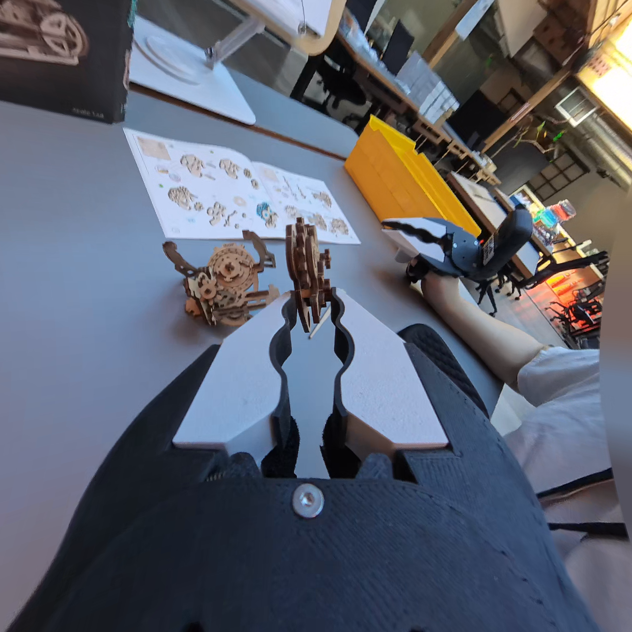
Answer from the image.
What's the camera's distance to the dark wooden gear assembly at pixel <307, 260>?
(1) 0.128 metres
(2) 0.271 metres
1
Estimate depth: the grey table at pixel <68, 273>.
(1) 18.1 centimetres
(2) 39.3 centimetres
1
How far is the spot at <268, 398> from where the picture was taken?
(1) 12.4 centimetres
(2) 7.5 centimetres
2
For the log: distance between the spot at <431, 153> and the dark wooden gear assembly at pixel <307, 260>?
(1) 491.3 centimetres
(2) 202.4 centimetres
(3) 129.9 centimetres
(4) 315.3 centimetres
1
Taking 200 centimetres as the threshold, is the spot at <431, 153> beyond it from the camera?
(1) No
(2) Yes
2
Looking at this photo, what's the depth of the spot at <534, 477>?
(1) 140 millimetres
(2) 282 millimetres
2
